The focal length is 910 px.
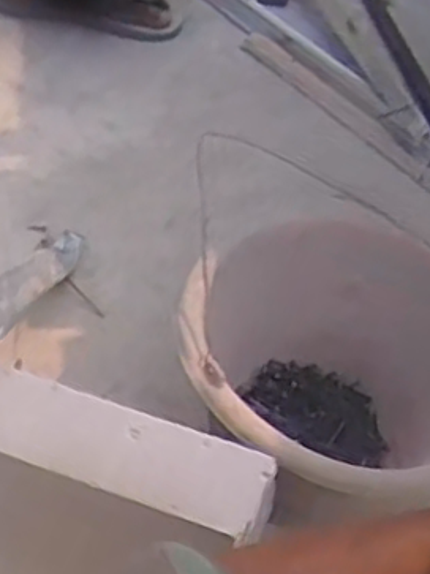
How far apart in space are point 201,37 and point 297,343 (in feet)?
1.913

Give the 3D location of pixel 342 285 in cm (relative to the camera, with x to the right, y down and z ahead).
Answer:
(12.3, -0.1, 90.3)

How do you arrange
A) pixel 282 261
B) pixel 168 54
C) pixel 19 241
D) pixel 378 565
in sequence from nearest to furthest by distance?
1. pixel 378 565
2. pixel 282 261
3. pixel 19 241
4. pixel 168 54

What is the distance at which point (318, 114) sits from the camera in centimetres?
123.8

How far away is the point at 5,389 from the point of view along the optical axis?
0.697m

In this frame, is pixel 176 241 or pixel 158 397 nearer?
pixel 158 397

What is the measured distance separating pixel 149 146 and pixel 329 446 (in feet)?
1.514

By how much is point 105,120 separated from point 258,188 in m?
0.263

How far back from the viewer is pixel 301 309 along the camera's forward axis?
938 mm

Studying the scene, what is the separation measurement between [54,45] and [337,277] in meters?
0.620

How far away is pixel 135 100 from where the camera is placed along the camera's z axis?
1242 millimetres

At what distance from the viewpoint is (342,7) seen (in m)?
1.387

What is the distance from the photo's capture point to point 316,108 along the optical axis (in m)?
1.248

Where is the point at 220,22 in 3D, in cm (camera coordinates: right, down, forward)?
(0.6, -39.0, 138.3)

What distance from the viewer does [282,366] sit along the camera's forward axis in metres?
0.966

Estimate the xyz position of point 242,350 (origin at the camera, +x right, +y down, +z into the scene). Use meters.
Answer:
(0.029, 0.069, 0.985)

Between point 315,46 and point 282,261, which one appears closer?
point 282,261

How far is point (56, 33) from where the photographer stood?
1310mm

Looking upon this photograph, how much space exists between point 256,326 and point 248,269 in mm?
79

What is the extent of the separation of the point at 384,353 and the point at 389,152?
354mm

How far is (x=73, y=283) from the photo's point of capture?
3.376 ft

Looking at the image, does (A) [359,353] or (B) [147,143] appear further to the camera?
(B) [147,143]

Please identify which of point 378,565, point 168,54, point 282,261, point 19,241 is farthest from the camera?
point 168,54
